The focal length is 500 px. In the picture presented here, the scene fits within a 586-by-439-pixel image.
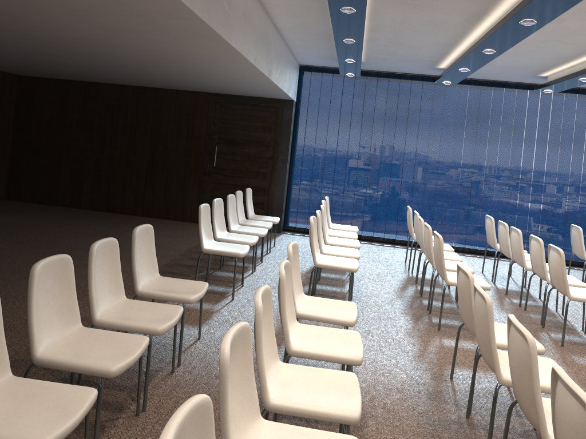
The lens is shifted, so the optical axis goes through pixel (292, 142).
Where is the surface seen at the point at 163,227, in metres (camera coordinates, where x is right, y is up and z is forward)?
(-2.22, -1.47, 8.60)

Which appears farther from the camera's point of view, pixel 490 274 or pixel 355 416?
pixel 490 274

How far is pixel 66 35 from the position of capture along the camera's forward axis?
4.83 m

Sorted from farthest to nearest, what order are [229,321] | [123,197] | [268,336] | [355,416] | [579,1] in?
[123,197], [229,321], [579,1], [268,336], [355,416]

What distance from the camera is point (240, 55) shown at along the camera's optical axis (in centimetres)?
496

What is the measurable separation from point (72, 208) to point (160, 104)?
2.61 metres

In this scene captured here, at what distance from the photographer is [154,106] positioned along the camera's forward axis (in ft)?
31.1

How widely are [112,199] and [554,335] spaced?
25.0ft

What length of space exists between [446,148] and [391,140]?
0.99 meters

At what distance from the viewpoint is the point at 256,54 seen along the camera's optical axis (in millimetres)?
5541

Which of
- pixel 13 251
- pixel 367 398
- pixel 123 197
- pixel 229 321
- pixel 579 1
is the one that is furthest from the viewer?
pixel 123 197

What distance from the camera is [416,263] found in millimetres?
7745

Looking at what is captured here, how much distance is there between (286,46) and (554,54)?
370cm

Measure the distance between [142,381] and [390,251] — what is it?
589cm

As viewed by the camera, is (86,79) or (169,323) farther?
(86,79)

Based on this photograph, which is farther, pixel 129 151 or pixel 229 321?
pixel 129 151

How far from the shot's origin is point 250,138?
929 centimetres

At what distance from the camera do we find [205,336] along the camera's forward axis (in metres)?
4.07

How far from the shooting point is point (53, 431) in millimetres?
1858

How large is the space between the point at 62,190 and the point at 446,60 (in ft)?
24.4

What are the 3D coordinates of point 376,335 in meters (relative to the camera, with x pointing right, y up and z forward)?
(0.75, -1.74, 4.49)

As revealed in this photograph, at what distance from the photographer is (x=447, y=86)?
908cm

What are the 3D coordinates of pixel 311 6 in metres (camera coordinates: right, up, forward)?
(0.20, 1.48, 5.48)
